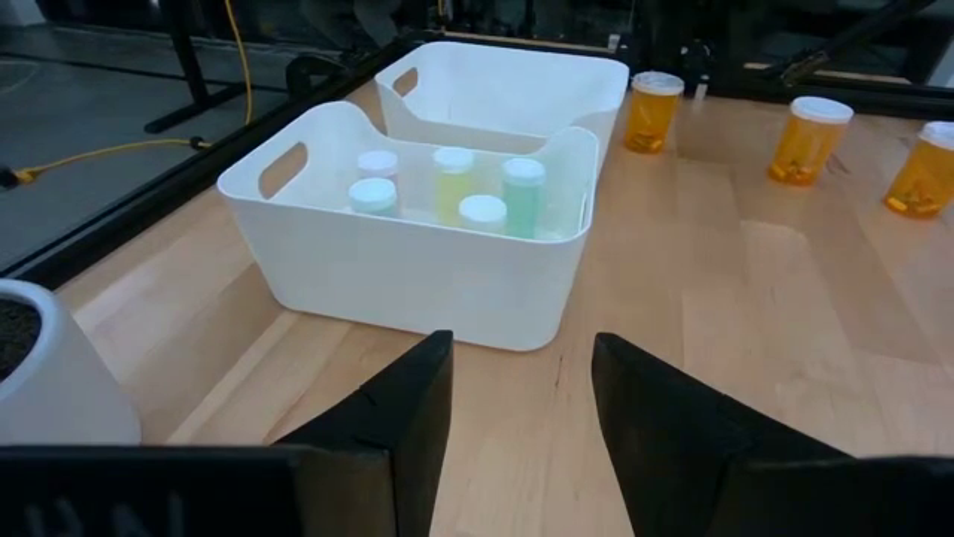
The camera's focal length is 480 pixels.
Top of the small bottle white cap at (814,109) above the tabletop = 6.6 centimeters
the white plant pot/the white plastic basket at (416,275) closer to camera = the white plant pot
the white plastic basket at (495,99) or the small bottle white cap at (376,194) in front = the small bottle white cap
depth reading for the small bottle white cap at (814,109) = 39.9 centimeters
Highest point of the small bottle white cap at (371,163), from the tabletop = 6.3 centimeters
